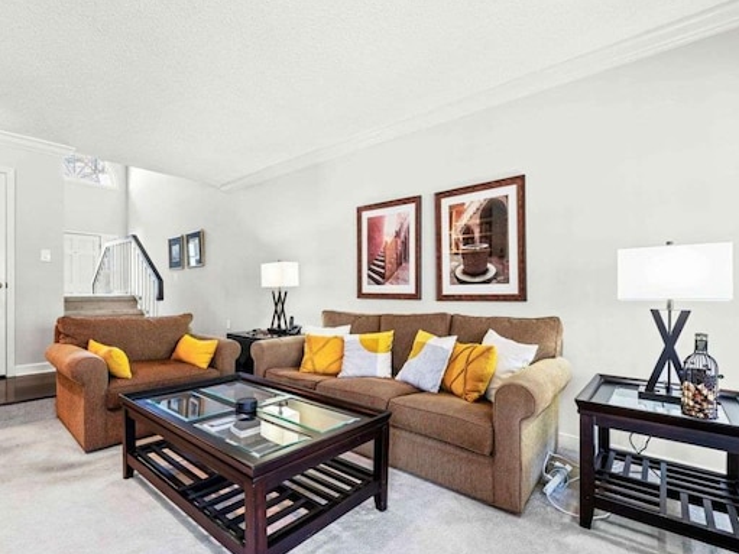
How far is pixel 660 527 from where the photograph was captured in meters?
1.66

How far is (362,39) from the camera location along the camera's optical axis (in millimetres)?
2320

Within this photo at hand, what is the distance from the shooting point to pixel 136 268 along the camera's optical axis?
648 cm

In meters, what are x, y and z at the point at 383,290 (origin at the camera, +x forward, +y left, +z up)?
(3.53, -0.11, -0.12)

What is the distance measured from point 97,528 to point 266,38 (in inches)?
101

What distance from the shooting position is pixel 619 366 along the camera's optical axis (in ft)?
8.10

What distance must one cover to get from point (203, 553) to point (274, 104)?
2.88 meters

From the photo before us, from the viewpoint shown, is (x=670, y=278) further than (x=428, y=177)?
No

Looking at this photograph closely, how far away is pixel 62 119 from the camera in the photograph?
126 inches

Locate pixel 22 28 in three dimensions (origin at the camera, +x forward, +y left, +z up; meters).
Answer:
(2.09, 1.90, 1.36)

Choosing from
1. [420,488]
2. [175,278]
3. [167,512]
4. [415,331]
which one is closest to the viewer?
[167,512]

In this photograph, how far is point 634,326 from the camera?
244 cm

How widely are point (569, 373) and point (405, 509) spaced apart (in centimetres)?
123

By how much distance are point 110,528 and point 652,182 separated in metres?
3.22

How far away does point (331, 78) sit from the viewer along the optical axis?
2.73m

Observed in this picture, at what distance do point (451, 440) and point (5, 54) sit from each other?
3411 millimetres

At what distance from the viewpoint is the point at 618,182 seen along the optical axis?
8.30 ft

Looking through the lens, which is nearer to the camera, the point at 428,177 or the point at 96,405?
the point at 96,405

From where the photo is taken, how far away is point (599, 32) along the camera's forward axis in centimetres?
235

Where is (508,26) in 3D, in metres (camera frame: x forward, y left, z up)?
(2.27, -0.73, 1.33)

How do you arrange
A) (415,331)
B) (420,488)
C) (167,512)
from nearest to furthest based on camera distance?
1. (167,512)
2. (420,488)
3. (415,331)

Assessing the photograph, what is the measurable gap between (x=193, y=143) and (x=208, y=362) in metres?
2.14
